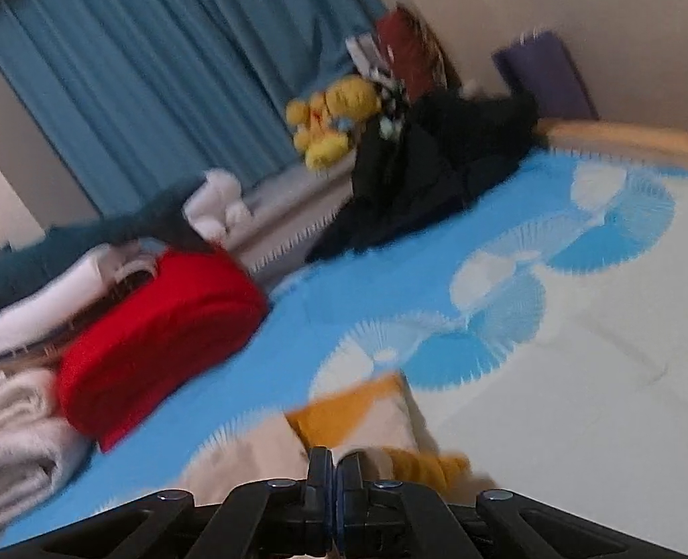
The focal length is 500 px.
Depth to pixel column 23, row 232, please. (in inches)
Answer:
~58.2 inches
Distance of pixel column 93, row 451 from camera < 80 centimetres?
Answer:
no
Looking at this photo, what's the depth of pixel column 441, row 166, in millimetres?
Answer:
~1172 millimetres
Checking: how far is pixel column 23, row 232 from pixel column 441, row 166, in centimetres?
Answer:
~135.9 centimetres
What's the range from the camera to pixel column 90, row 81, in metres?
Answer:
~2.040 metres
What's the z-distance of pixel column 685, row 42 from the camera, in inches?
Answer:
~37.0 inches
